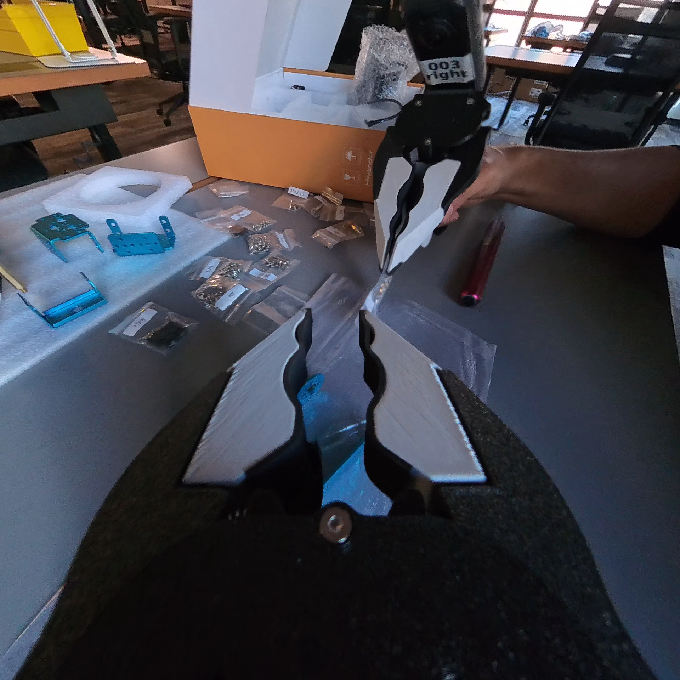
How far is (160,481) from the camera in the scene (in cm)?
6.2

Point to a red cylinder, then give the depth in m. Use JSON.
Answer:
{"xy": [480, 265], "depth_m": 0.305}

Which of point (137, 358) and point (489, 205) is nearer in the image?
point (137, 358)

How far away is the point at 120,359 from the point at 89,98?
3.683 ft

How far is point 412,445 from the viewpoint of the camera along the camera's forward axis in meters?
0.070

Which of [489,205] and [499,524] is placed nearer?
[499,524]

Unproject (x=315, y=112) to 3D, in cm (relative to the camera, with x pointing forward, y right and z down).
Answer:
(44.9, -3.9, -35.7)

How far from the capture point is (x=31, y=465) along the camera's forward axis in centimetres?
17.3

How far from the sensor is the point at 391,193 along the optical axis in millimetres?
245

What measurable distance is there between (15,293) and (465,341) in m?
0.405

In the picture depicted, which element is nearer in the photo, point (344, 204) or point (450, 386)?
point (450, 386)

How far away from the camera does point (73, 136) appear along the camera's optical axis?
2.357m

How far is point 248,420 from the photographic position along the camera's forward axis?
7.6cm

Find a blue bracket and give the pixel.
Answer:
(311, 386)

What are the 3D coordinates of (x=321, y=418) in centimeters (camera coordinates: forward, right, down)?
(20.2, -1.3, 5.6)

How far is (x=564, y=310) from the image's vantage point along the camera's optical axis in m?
0.289

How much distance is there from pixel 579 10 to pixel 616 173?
6217mm

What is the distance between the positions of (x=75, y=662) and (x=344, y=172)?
438 millimetres

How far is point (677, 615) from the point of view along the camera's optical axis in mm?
147
